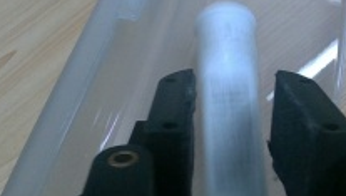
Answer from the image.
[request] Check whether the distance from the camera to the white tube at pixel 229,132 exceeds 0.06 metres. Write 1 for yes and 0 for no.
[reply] 1
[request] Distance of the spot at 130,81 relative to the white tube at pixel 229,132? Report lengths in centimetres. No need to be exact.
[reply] 9 centimetres
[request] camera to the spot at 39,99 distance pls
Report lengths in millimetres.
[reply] 186 millimetres
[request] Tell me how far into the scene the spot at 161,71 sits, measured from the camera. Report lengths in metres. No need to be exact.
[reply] 0.17 metres
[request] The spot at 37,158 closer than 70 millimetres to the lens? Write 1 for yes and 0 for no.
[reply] 0
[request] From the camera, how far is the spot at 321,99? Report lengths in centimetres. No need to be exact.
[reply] 8 centimetres
